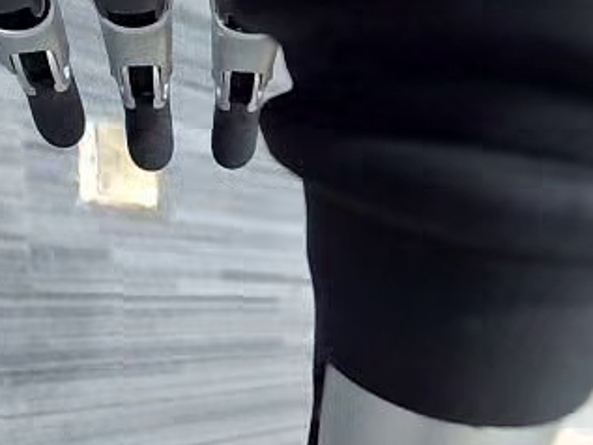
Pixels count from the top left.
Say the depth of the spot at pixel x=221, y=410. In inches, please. 28.9
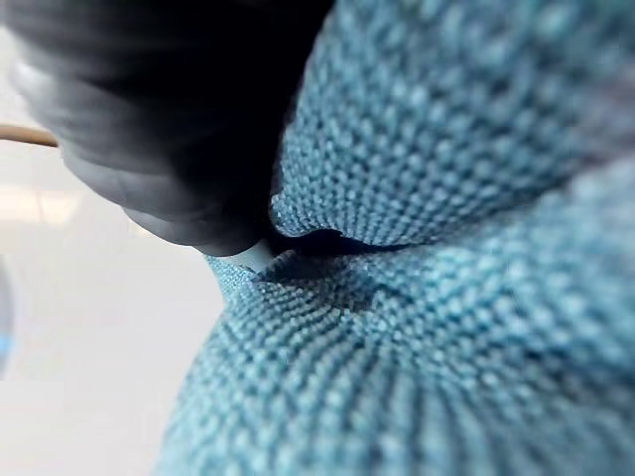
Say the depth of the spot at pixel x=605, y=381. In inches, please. 1.4
